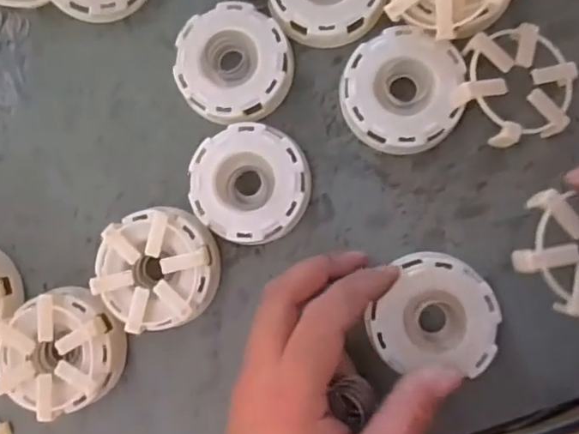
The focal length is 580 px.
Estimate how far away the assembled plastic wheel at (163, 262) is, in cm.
32.2
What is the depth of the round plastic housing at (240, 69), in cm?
33.1
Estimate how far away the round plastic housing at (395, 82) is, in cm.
31.6
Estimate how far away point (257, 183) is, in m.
0.314
